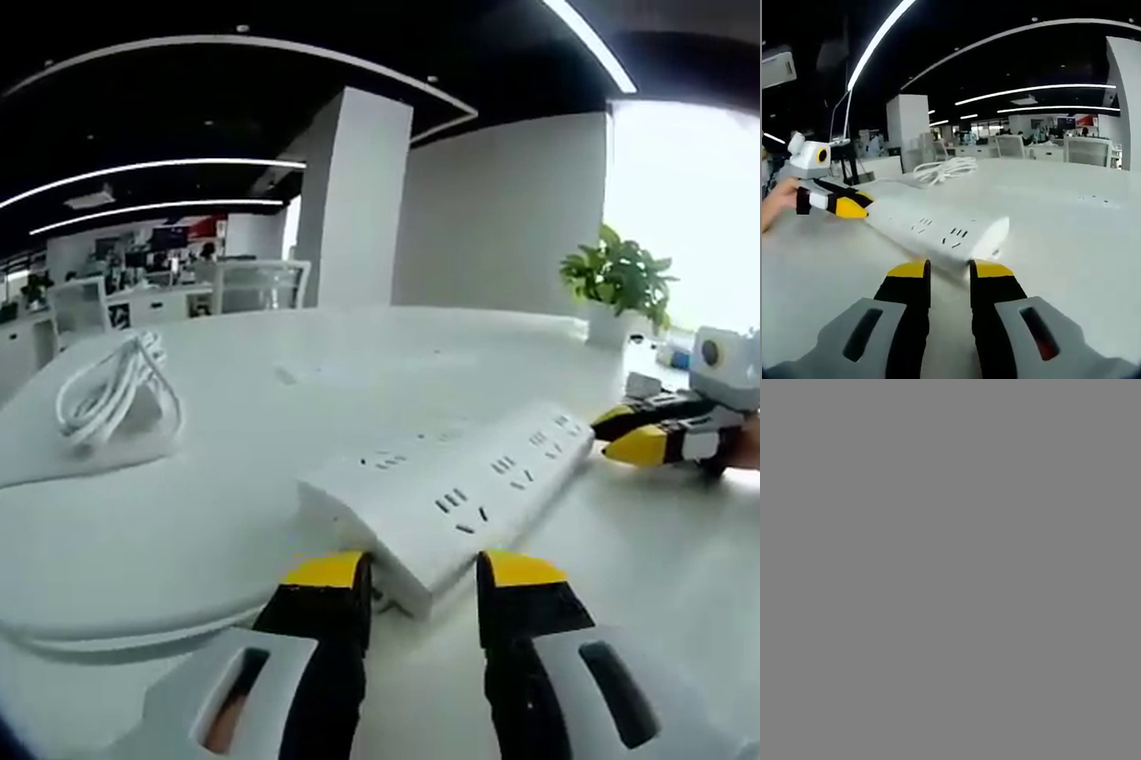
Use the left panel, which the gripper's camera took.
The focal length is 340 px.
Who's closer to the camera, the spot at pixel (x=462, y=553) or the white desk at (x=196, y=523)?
the spot at pixel (x=462, y=553)
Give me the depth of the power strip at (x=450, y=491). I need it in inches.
approx. 5.1 in
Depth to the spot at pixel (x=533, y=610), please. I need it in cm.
approx. 6.1 cm
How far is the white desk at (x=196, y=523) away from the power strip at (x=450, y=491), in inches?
approx. 4.7 in
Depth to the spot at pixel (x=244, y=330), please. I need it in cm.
approx. 48.4 cm
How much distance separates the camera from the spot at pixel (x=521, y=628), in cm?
approx. 5.6 cm
